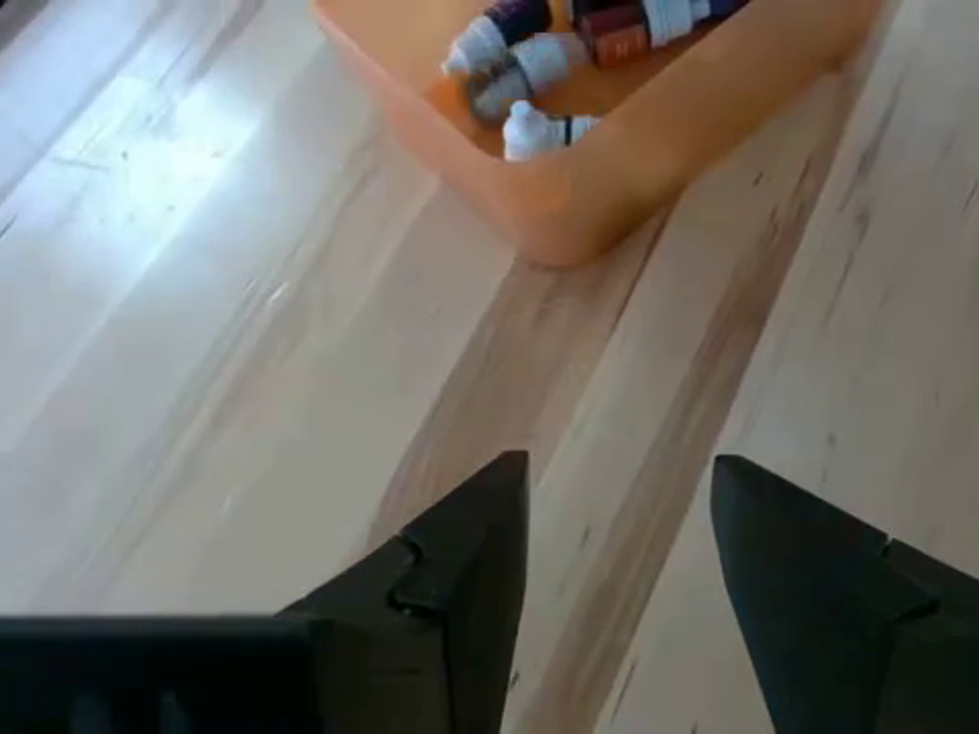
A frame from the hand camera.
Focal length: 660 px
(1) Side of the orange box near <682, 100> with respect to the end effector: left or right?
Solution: right
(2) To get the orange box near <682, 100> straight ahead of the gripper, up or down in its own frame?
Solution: up
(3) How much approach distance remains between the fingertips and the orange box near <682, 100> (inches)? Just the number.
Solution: 4.8
